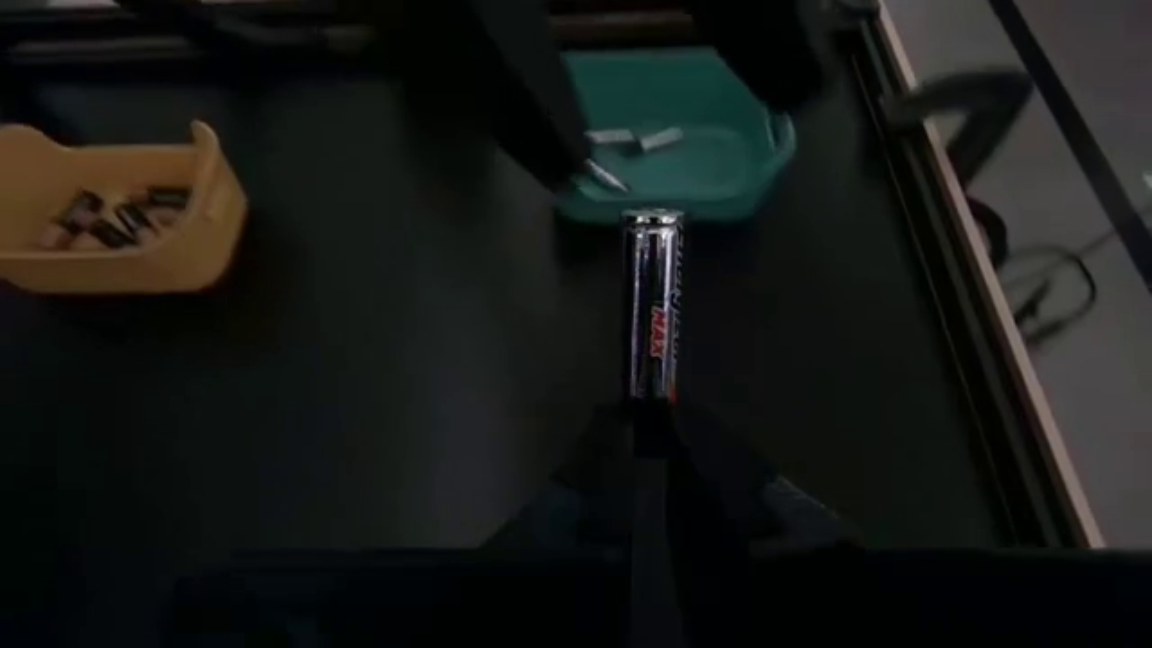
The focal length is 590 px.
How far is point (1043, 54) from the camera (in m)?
1.641
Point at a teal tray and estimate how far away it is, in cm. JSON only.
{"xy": [650, 90], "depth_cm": 39.9}
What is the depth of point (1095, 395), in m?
1.174
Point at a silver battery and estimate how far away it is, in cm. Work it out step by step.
Position in the image: (654, 225)
Endpoints: (653, 209), (653, 398)
Size in the image = 398 − 209 = 189 px
Actual size ≈ 3.2 cm
Distance = focal length × actual size ÷ size in the image = 590 × 3.2 ÷ 189 = 10.0 cm
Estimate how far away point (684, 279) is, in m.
0.372
